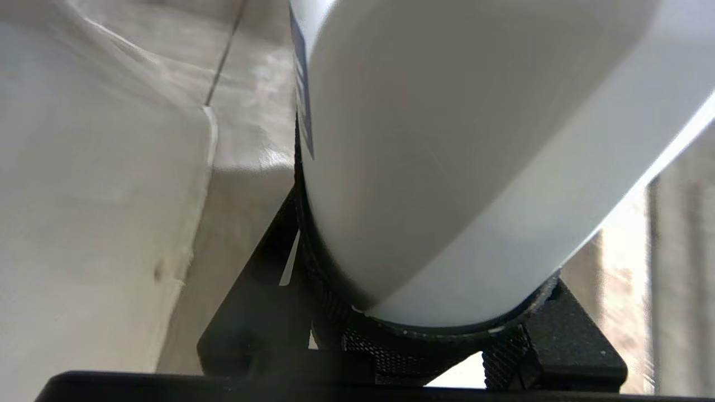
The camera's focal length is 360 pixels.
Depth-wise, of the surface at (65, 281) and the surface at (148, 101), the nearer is the surface at (65, 281).
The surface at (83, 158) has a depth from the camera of 27.2 cm.
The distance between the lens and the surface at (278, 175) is 31.7 cm.
